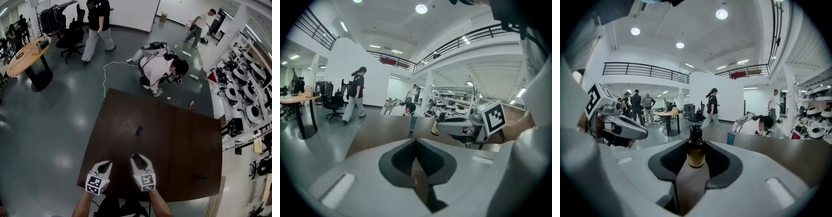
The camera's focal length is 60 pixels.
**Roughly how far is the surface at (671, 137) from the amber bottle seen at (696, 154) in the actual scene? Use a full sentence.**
The real-world distance between the surface at (671, 137) and the amber bottle seen at (696, 154) is approximately 2.07 m.

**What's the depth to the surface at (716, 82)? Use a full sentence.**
By my estimate, the surface at (716, 82) is 3.47 m from the camera.

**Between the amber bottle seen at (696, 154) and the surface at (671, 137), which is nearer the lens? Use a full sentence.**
Comparing the surface at (671, 137) with the amber bottle seen at (696, 154), the nearer to the camera is the amber bottle seen at (696, 154).

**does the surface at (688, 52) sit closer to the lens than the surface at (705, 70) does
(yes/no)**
yes

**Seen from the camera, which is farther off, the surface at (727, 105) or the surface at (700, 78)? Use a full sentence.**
Of the two, the surface at (727, 105) and the surface at (700, 78), the farther is the surface at (700, 78).

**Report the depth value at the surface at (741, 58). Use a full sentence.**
The image puts the surface at (741, 58) at a depth of 4.80 m.

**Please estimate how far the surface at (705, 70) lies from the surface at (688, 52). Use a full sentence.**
Going straight from the surface at (705, 70) to the surface at (688, 52) covers 2.76 m.

